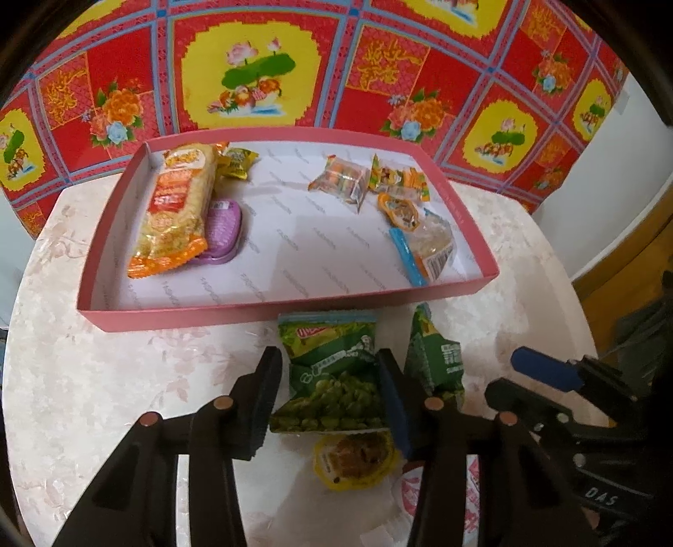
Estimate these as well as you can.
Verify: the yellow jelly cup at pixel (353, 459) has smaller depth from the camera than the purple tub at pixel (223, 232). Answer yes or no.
yes

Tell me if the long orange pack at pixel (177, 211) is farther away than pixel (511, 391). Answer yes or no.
yes

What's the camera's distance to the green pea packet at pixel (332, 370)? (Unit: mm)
106

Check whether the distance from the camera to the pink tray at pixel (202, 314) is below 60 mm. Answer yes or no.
no

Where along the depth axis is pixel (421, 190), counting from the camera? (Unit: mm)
209

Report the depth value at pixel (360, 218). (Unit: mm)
201

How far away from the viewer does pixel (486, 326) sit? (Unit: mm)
177

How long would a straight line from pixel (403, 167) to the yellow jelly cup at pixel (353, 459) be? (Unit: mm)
236

